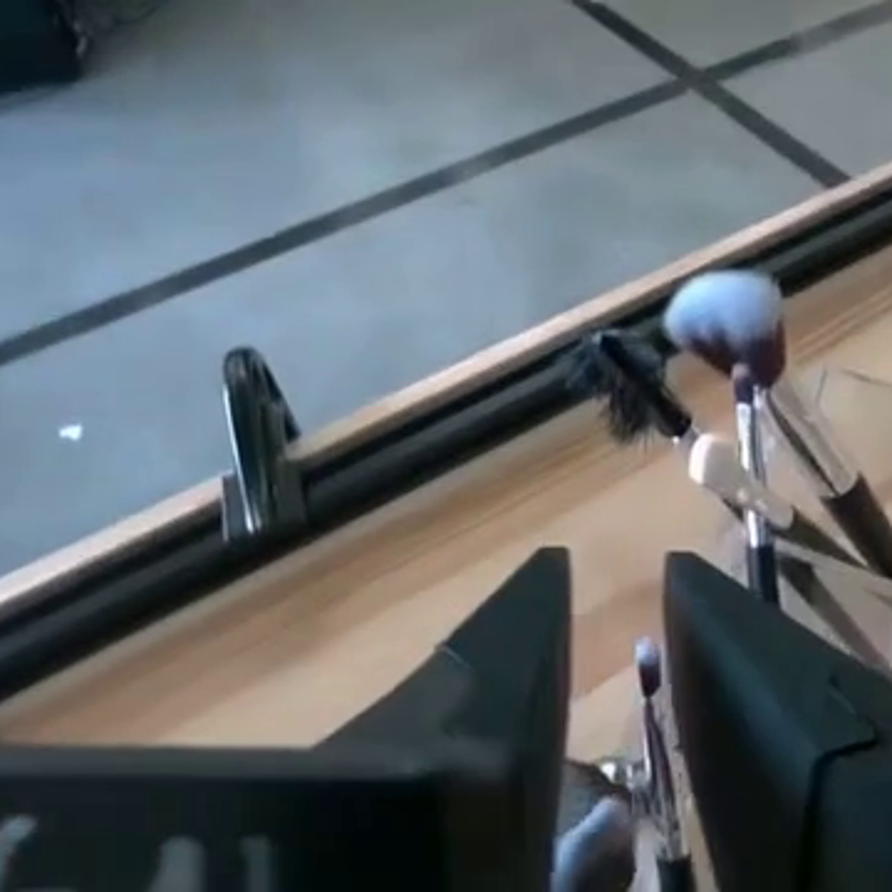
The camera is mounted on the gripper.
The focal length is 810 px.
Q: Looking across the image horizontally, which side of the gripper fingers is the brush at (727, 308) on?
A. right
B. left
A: A. right
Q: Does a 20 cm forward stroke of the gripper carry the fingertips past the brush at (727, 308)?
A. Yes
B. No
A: A. Yes
